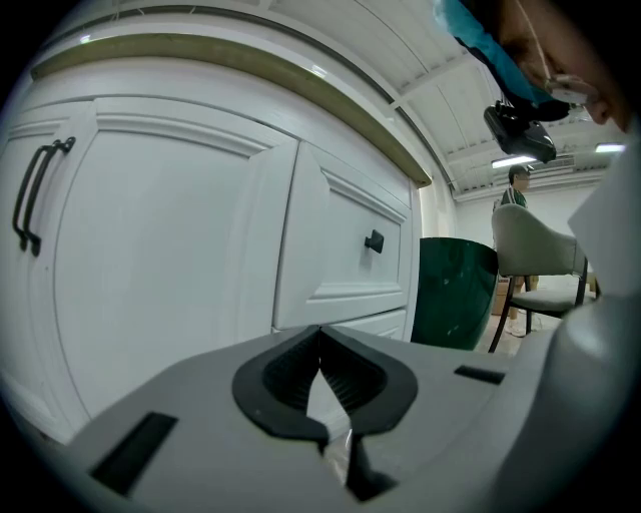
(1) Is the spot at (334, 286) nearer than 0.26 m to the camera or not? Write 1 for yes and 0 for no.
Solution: 1
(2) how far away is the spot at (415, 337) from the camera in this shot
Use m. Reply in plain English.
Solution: Its depth is about 0.80 m.
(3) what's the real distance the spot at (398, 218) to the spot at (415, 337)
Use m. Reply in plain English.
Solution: It's about 0.91 m.
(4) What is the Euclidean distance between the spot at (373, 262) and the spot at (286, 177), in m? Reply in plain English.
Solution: About 0.18 m.
